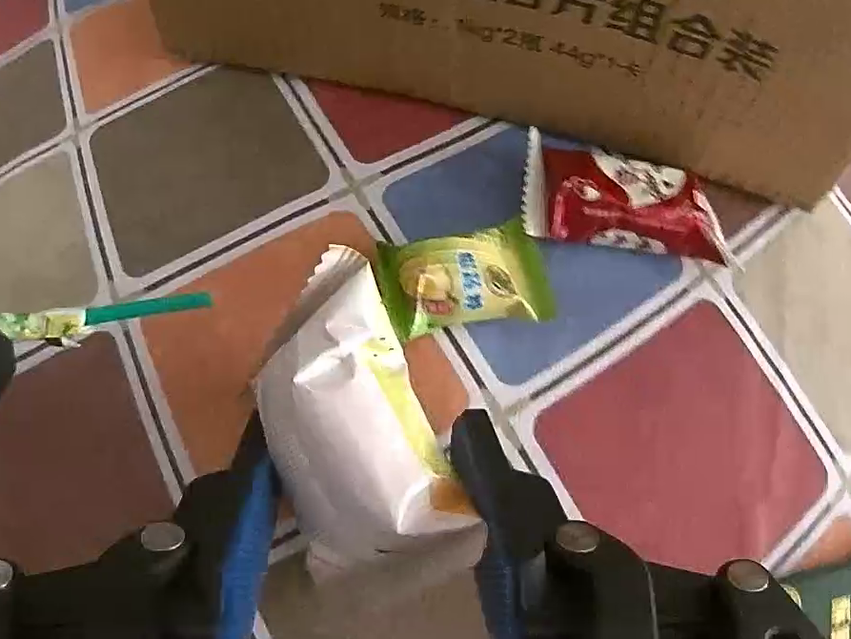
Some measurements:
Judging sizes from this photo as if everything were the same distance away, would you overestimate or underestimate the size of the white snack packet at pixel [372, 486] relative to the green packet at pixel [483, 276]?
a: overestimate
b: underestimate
a: overestimate
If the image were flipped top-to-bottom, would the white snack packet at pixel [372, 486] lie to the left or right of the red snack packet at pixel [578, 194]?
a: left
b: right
a: left
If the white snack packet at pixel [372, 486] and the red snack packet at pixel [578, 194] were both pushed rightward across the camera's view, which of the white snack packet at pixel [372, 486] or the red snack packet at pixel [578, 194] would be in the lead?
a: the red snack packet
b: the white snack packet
a: the red snack packet
